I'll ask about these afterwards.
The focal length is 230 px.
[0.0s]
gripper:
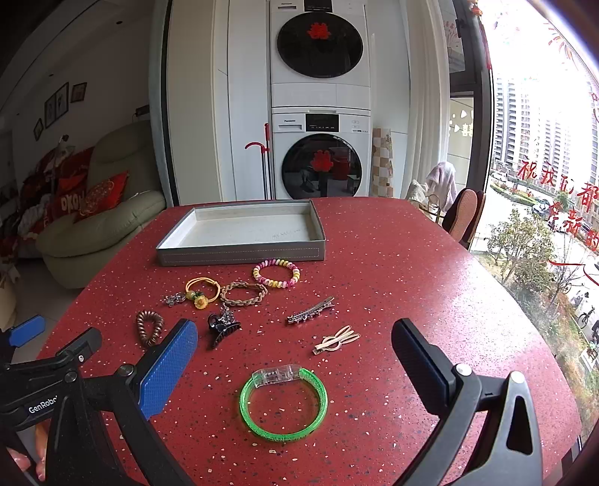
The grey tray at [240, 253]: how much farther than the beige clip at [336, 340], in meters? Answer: About 0.129 m.
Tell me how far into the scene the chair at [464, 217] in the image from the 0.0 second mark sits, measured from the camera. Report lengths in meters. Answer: About 0.720 m.
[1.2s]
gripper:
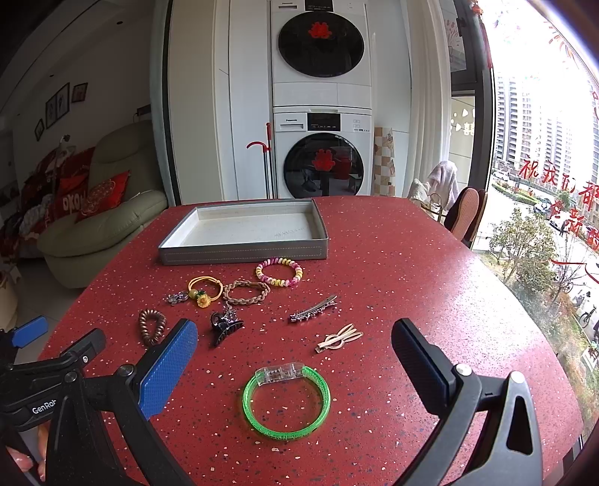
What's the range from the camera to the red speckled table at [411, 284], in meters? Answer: About 0.308 m.
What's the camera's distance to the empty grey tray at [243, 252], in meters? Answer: About 0.362 m.
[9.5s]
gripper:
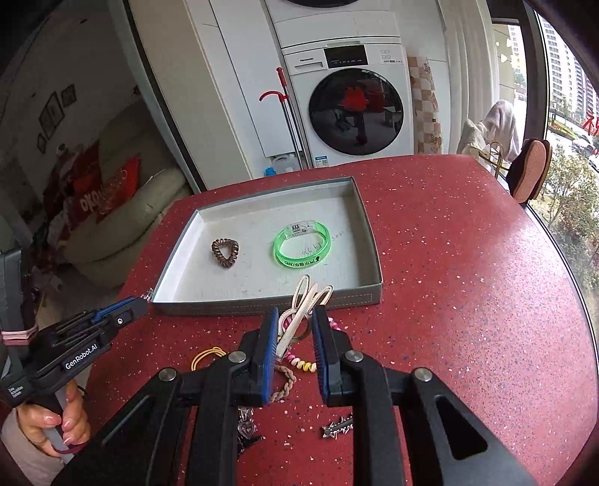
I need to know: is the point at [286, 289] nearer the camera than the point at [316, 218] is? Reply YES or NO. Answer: YES.
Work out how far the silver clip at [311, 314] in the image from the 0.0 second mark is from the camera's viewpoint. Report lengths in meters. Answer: About 0.266 m.
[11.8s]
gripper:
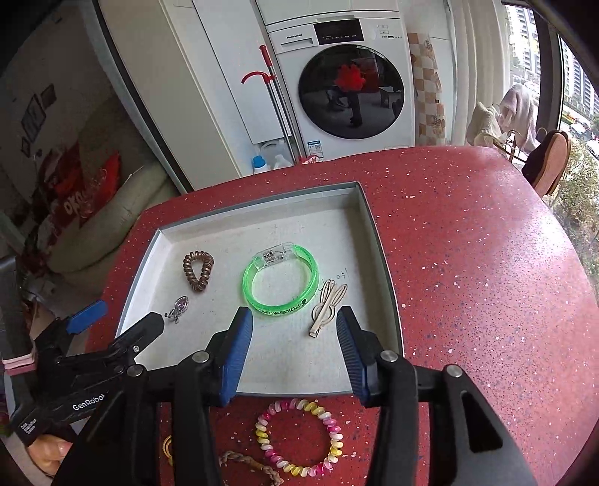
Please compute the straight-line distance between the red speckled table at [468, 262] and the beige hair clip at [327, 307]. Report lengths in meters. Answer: About 0.155 m.
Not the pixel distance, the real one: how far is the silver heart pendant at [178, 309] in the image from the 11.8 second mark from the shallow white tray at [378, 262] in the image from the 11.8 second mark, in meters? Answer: About 0.220 m.
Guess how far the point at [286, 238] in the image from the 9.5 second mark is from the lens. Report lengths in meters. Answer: About 0.329 m.
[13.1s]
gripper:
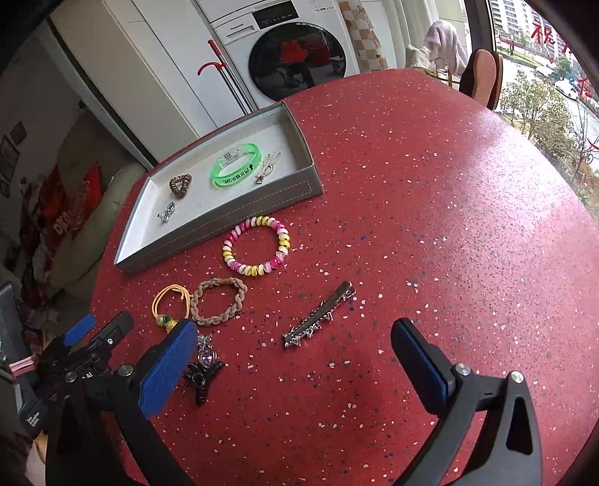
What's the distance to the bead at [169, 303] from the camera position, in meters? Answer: About 0.225 m.
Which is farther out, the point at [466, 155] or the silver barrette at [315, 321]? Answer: The point at [466, 155].
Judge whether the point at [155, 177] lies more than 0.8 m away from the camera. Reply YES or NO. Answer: NO.
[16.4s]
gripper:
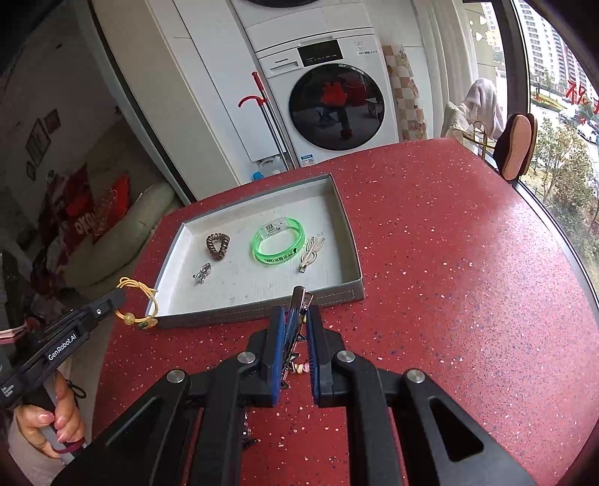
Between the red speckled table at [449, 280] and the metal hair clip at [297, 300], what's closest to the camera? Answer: The metal hair clip.
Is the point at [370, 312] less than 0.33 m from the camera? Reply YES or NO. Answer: YES.
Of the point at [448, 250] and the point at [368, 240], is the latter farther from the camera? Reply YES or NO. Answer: YES.
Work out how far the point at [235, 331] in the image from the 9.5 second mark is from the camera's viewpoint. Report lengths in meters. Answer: About 0.253 m.
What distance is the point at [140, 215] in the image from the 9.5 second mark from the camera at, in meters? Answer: About 0.830 m.
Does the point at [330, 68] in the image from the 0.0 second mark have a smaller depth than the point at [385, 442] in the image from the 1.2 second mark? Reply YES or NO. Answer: NO.
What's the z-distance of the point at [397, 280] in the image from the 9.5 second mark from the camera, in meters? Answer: About 0.244 m.
